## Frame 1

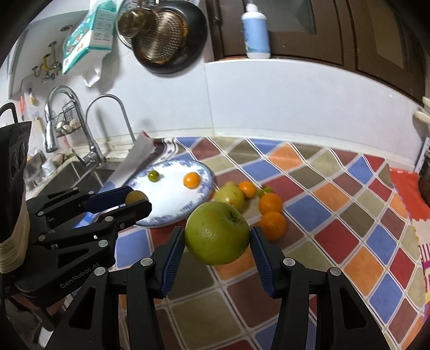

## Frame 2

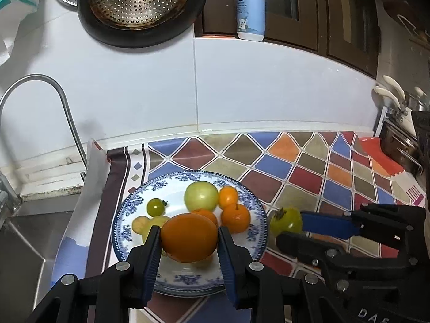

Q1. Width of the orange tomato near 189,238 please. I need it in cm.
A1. around 3.4 centimeters

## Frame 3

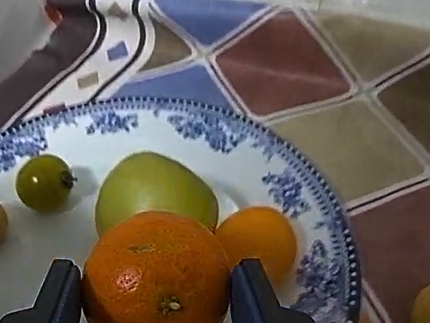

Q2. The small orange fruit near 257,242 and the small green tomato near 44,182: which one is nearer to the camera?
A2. the small orange fruit

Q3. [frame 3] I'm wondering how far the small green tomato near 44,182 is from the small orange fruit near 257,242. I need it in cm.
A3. around 10.7 centimeters

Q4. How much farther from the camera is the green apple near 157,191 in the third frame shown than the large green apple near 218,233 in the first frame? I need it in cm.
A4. 7.3 centimeters

